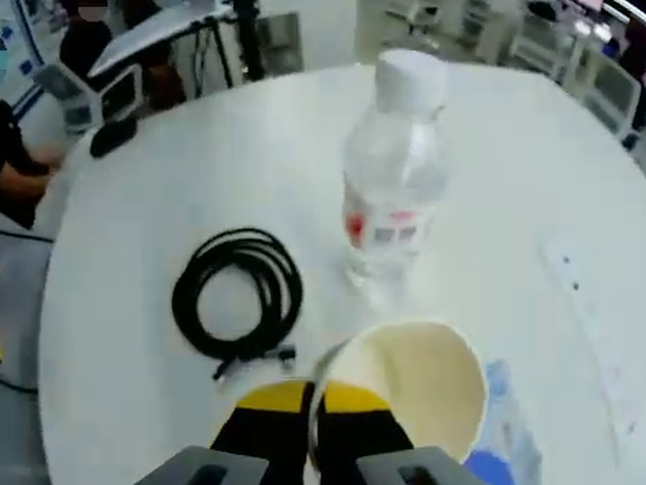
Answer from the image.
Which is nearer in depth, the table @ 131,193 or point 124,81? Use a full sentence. Between the table @ 131,193 and point 124,81, the one that comes first in depth is the table @ 131,193.
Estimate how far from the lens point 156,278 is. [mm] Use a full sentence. Point 156,278 appears at a camera distance of 244 mm.
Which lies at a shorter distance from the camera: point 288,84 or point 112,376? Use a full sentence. Looking at point 288,84 and point 112,376, the camera sits closer to point 112,376.
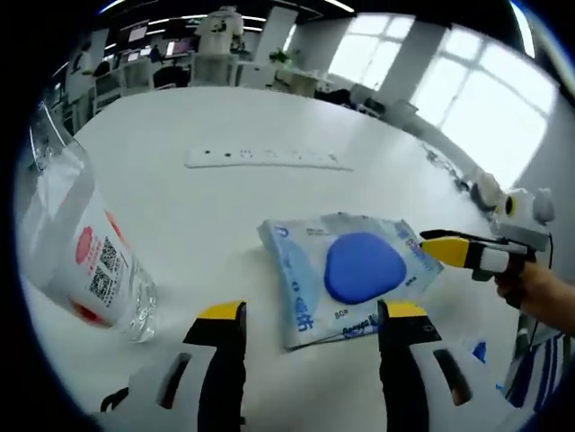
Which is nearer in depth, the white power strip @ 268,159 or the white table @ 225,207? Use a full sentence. Between the white power strip @ 268,159 and the white table @ 225,207, the one that comes first in depth is the white table.
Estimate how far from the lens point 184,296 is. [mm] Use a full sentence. Point 184,296 appears at a camera distance of 122 mm.
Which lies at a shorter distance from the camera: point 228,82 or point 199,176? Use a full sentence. Looking at point 228,82 and point 199,176, the camera sits closer to point 199,176.
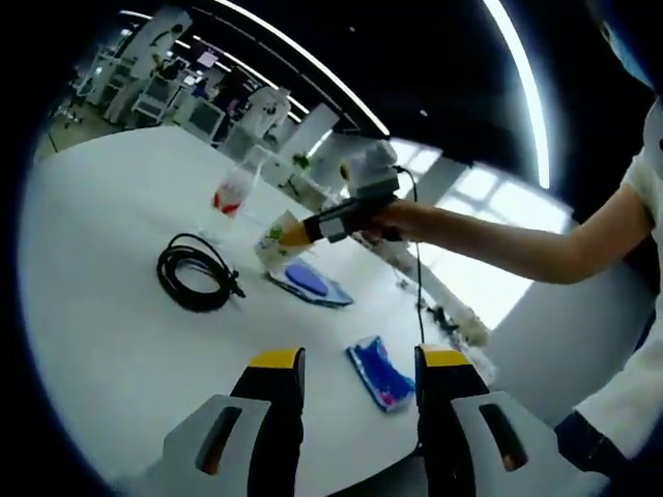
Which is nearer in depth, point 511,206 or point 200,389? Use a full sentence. Between point 511,206 and point 200,389, the one that comes first in depth is point 200,389.
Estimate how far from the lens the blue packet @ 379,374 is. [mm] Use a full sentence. The blue packet @ 379,374 appears at a camera distance of 333 mm.
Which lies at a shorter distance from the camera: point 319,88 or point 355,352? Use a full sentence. Looking at point 319,88 and point 355,352, the camera sits closer to point 355,352.
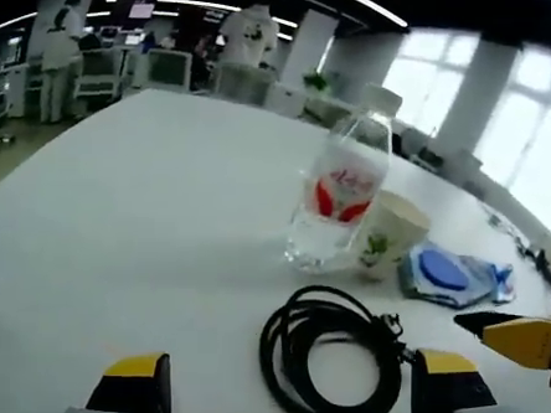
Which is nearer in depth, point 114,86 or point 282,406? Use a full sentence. Between point 114,86 and point 282,406, the one that comes first in depth is point 282,406.
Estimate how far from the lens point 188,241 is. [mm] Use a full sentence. Point 188,241 appears at a camera distance of 230 mm.
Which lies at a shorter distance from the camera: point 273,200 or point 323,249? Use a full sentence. Looking at point 273,200 and point 323,249, the camera sits closer to point 323,249.
